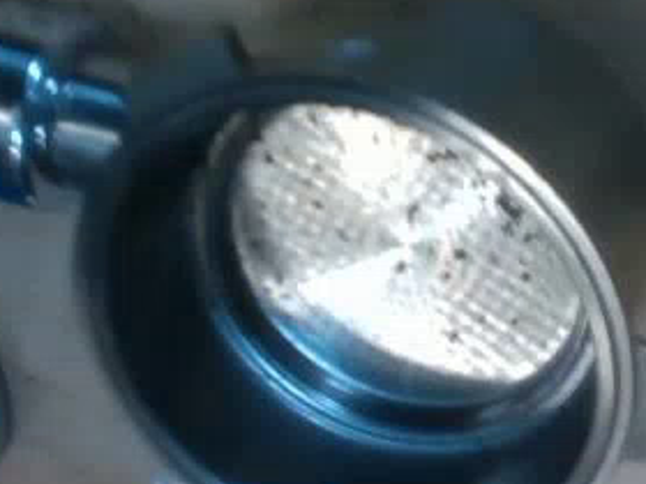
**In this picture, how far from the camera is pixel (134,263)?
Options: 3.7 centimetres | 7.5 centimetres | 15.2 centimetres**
15.2 centimetres

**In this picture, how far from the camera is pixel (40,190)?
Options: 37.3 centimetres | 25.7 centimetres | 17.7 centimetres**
17.7 centimetres

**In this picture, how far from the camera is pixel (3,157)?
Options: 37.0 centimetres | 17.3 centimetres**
17.3 centimetres

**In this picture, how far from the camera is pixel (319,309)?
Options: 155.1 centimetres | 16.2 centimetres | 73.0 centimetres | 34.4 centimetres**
16.2 centimetres

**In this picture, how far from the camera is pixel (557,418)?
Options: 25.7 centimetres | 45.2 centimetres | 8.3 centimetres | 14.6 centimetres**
14.6 centimetres

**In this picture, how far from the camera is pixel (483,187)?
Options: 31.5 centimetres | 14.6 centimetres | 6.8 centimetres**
14.6 centimetres

